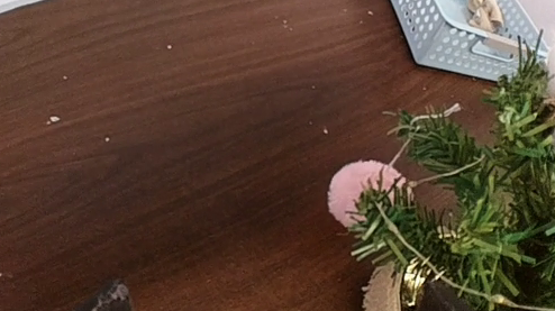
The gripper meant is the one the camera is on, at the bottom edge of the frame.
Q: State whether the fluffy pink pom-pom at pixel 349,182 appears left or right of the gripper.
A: Right
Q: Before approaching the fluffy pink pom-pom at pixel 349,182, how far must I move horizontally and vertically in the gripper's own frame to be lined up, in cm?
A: 6.6cm right, 10.5cm down
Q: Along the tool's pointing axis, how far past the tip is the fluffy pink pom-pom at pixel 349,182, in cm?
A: 20.9cm
